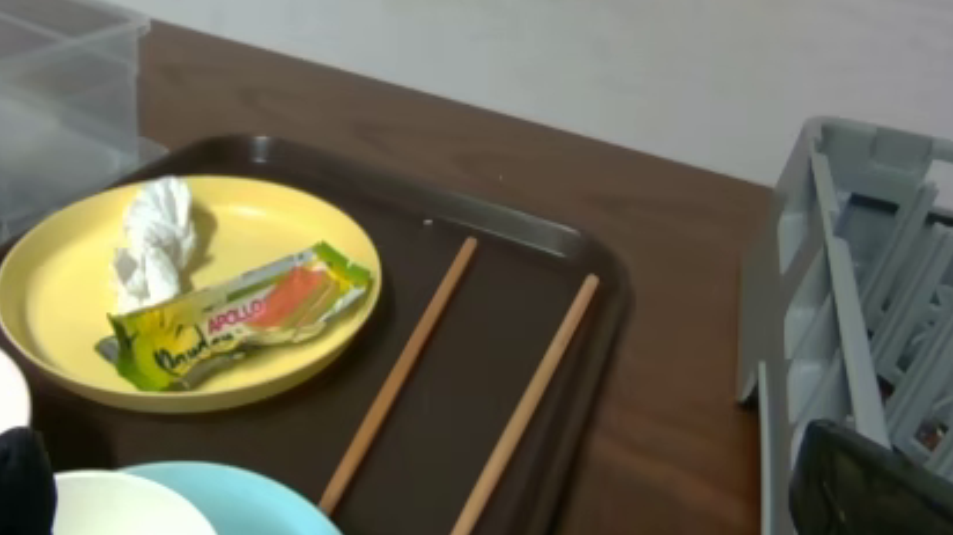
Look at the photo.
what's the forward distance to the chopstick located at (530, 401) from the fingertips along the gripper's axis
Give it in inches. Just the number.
8.1
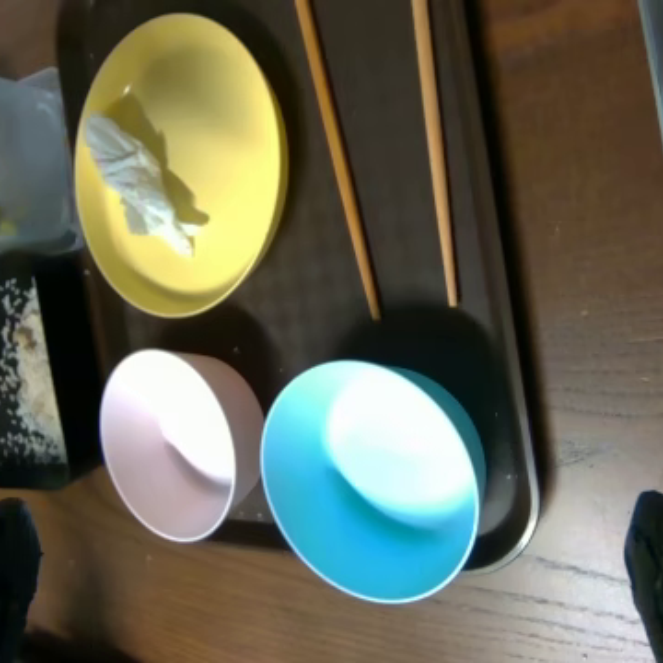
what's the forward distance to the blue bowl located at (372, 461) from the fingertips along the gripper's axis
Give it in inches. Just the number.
7.9
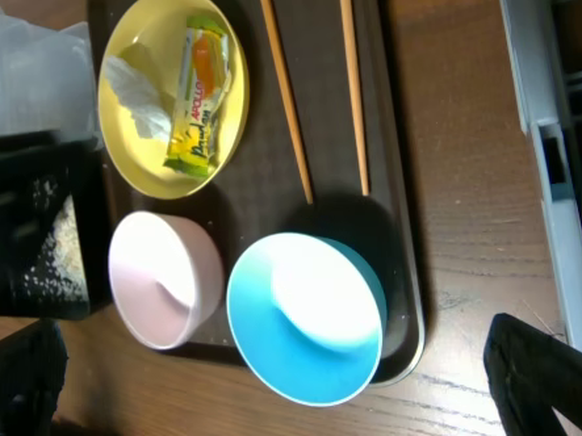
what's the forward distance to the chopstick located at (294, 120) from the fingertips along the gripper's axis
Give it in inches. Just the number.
9.8
